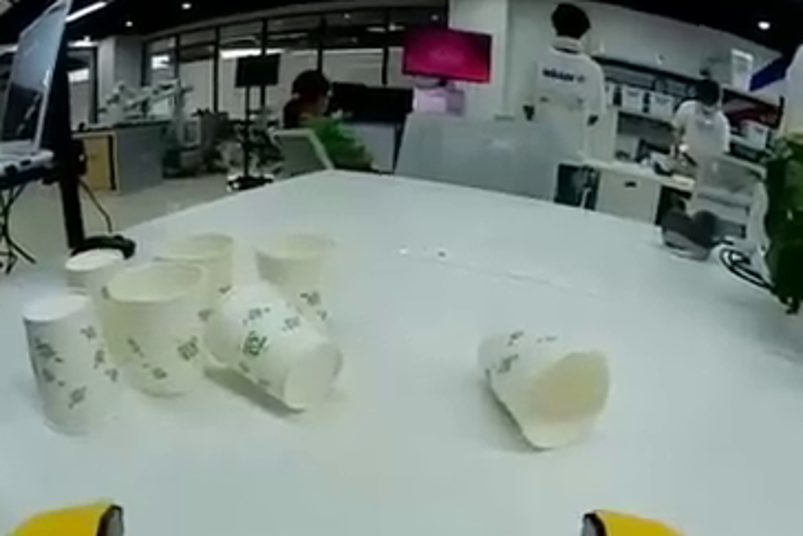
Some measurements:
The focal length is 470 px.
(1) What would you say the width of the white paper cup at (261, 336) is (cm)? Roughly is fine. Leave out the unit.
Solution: 6
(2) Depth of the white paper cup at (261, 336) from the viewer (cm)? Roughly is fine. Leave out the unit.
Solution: 31
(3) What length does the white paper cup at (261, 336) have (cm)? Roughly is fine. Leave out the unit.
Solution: 10
